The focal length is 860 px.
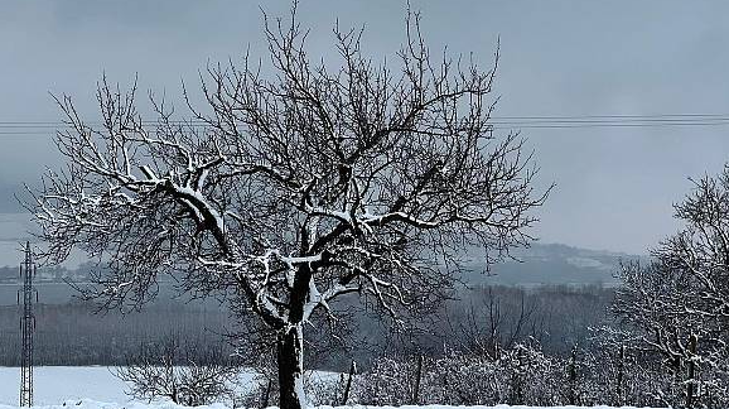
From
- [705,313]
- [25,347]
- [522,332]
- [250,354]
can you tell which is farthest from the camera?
[522,332]

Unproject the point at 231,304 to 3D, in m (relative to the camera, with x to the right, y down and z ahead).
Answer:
(-2.71, 2.04, 17.59)

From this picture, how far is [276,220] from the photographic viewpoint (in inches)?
623

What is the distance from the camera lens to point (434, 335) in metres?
16.1

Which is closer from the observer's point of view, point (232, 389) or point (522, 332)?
point (232, 389)

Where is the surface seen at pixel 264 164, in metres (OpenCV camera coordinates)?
(-1.70, -0.68, 14.56)

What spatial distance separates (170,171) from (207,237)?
4.97 ft

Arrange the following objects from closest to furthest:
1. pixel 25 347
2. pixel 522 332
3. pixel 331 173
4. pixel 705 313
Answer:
pixel 331 173, pixel 705 313, pixel 25 347, pixel 522 332

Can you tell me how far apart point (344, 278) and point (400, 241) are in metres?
1.29

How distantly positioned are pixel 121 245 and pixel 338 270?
13.2 feet

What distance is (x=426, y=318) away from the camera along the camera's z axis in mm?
16462

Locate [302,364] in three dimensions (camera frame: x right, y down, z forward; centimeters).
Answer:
(-111, 283, 1534)

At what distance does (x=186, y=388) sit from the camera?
37.4m

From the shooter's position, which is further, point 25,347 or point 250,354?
point 25,347

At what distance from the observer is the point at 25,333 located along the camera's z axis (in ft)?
146

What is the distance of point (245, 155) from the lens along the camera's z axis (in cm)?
1473

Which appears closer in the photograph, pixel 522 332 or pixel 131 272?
pixel 131 272

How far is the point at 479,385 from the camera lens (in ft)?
119

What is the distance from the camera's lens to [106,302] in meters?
15.4

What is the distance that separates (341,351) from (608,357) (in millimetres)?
24973

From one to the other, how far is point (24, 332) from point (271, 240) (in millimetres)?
33444

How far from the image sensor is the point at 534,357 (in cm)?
3821

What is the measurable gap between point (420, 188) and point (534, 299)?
2494 inches
